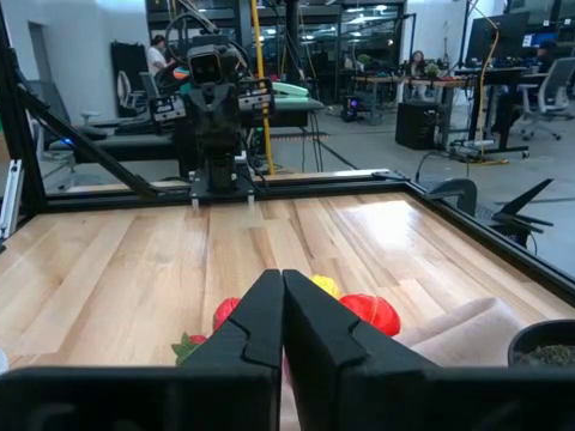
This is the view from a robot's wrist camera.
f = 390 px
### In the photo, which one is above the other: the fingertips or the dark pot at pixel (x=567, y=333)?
the fingertips

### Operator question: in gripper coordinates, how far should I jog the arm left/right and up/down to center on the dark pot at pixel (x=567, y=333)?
right 188 millimetres; down 96 millimetres

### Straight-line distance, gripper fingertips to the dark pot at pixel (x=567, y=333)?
235 millimetres

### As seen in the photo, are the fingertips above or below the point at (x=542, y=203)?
below

